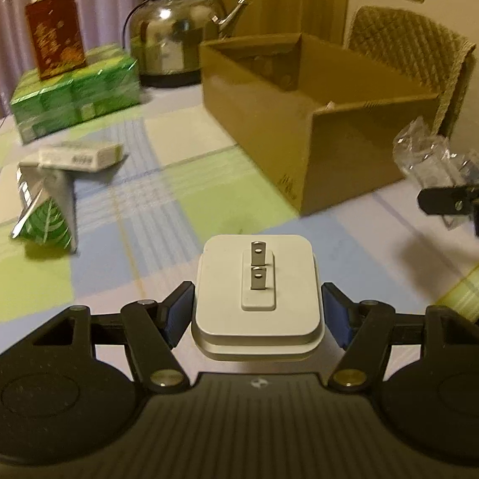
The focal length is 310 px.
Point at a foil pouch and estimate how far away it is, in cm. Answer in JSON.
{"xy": [47, 222], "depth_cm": 29.6}
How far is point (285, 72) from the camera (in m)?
0.588
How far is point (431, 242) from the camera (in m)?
0.327
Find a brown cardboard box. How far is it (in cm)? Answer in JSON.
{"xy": [317, 112], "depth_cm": 26.8}
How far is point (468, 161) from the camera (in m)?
0.201
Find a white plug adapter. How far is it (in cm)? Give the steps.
Position in the image: (259, 305)
Edges: (195, 298), (320, 296)
Size in pixels = √((320 - 195)² + (298 - 296)²) = 125 px
Actual size ≈ 5.5 cm
Distance = focal length × actual size / size in pixels = 310 × 5.5 / 125 = 13.6 cm
